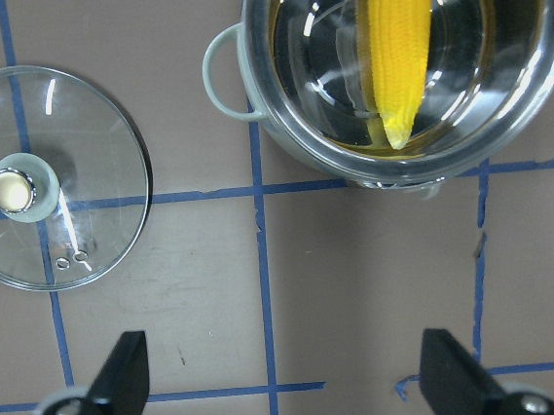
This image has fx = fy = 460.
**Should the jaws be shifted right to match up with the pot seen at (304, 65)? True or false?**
true

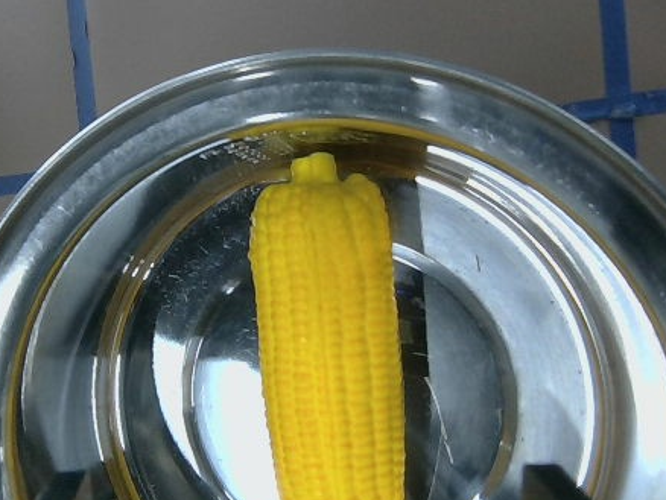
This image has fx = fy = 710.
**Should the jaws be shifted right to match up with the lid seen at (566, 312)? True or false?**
true

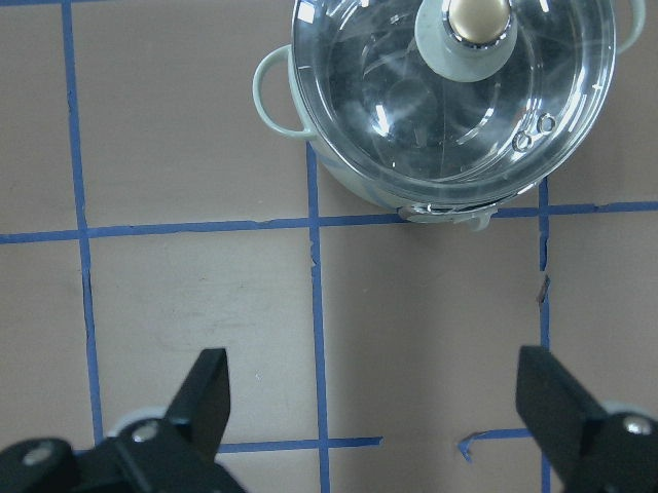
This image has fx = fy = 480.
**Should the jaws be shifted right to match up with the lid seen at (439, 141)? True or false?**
true

